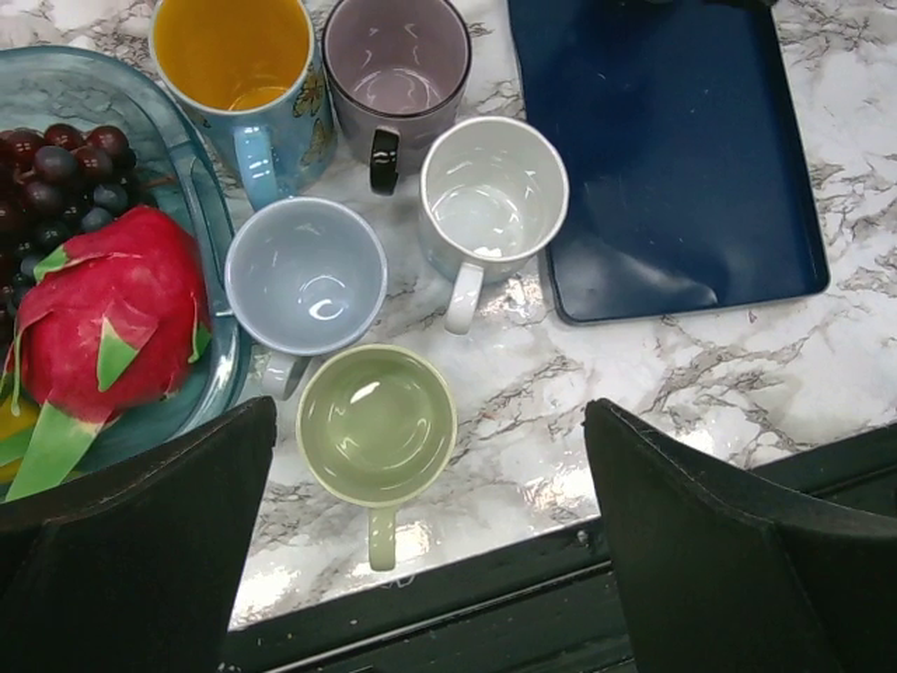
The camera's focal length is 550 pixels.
The grey-blue mug near <304, 274> — how wide is it in reality? Round it. about 9 centimeters
As seen in the photo, which lies farther from the camera: the fruit bowl or the white mug near <494, 191>? the white mug
checking depth order, the grey-blue mug near <304, 274> or the counter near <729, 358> nearer the camera? the grey-blue mug
What's the straight distance from the counter over to the fruit bowl near <196, 212>? Round it. about 38 centimeters
what is distance of the pale green mug near <376, 421> to the camera
Round it. about 38 centimeters
